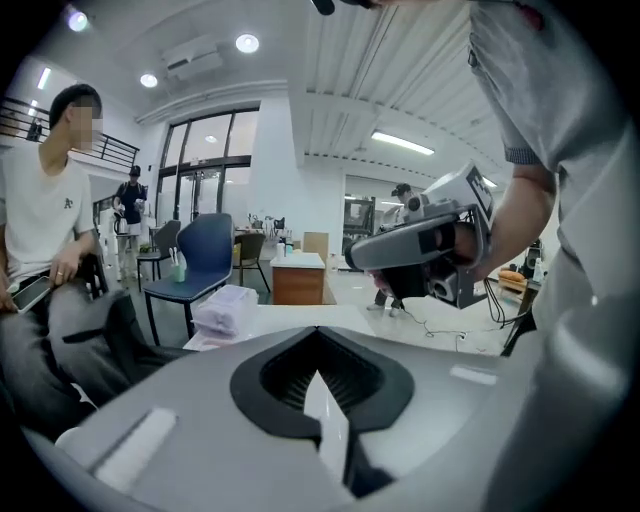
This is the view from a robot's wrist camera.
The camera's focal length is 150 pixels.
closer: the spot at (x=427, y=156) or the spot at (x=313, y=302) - The spot at (x=313, y=302).
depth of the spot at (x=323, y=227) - 3.7 m.
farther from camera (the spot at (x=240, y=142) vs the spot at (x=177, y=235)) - The spot at (x=240, y=142).
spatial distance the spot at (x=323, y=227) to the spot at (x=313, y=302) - 2.7 m.
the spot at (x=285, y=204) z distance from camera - 3.5 m.
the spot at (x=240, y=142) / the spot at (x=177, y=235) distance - 4.1 m.
